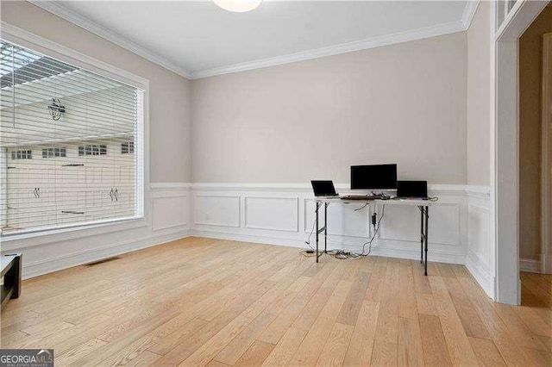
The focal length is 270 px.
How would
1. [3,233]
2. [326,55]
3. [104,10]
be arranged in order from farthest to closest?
1. [326,55]
2. [104,10]
3. [3,233]

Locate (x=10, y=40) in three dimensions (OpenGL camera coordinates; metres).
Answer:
(-2.55, 1.38, -2.62)

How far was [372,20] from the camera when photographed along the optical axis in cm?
321

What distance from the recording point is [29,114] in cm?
284

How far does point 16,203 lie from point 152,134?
1.83 metres

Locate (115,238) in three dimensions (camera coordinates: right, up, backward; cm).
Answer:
(-214, -73, -362)

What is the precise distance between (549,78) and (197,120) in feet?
15.4

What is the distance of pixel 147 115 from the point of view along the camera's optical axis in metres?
4.02

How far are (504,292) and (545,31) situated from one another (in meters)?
2.75

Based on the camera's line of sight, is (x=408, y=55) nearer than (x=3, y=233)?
No

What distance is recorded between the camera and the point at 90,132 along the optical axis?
3389 mm

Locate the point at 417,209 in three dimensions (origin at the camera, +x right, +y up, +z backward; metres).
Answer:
(1.78, -0.33, -3.43)

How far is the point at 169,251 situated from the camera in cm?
379

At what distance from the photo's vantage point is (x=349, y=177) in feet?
12.3

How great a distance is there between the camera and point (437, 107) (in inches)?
132

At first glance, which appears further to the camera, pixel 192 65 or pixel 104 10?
pixel 192 65

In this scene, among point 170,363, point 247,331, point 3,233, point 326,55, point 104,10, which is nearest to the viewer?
point 170,363

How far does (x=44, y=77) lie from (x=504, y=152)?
4511 mm

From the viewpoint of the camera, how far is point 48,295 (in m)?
2.35

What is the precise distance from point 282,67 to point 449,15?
2.18 meters

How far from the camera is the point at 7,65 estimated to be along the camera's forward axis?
8.70 ft

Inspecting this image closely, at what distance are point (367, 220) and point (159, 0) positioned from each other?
11.6ft

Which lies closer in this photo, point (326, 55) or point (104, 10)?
point (104, 10)
